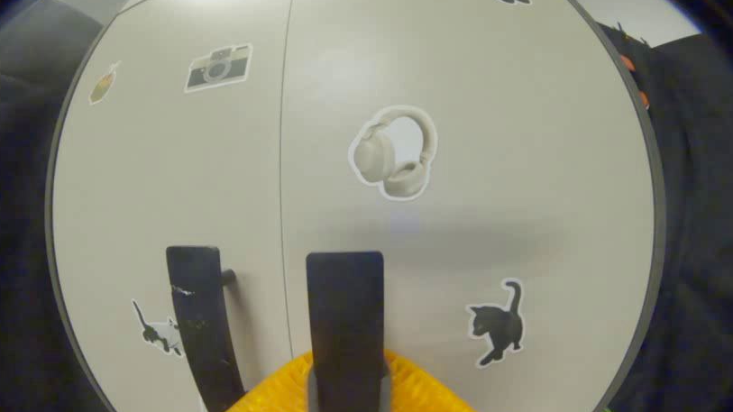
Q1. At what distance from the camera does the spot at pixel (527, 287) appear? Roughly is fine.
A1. 0.15 m

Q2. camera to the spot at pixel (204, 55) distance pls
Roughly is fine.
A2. 0.16 m

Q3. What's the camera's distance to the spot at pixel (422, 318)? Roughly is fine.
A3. 0.15 m

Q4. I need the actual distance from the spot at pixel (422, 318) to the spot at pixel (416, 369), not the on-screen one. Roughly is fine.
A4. 0.04 m

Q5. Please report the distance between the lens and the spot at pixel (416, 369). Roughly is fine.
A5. 0.11 m

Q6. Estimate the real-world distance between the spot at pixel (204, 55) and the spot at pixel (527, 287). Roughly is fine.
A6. 0.28 m

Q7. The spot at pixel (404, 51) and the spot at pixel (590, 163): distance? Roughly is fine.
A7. 0.14 m

